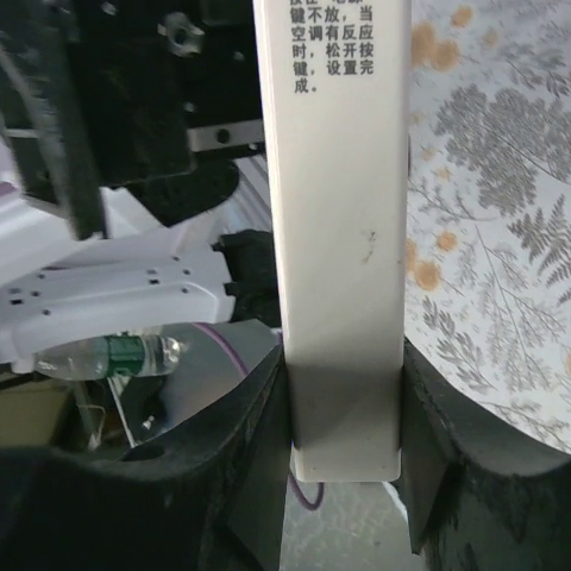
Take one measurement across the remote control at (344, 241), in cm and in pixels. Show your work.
True span ≈ 2.8 cm
Opposite edges: (275, 241), (405, 241)
Apparent span = 405 - 275 = 130 px
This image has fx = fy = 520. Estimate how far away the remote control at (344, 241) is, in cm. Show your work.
Depth = focal length · true span / apparent span = 520 · 2.8 / 130 = 11.2 cm
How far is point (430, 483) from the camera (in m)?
0.09
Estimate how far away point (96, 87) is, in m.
0.18
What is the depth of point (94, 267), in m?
0.45
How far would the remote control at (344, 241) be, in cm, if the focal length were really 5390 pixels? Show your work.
Depth = focal length · true span / apparent span = 5390 · 2.8 / 130 = 116.1 cm
